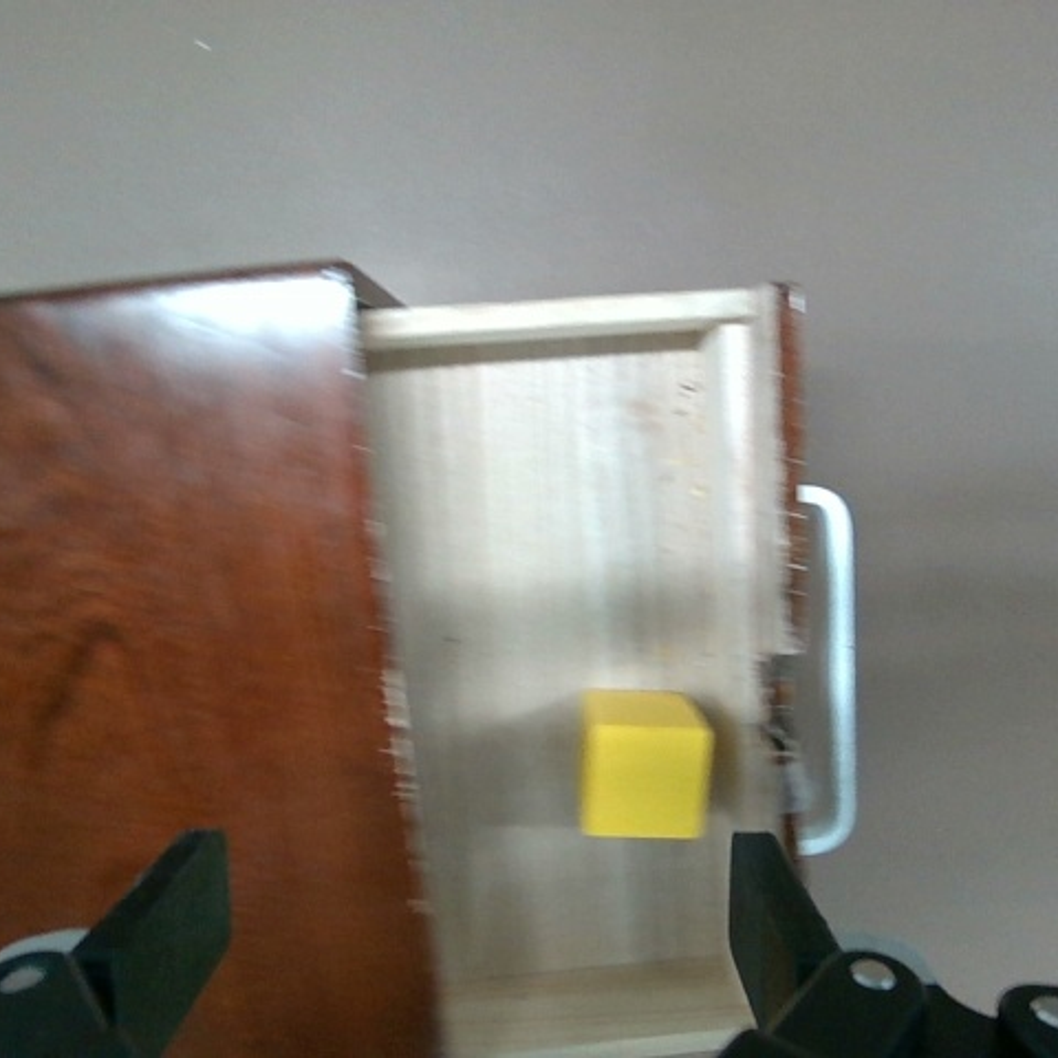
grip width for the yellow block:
5.2cm
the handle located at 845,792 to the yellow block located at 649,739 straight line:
10.2cm
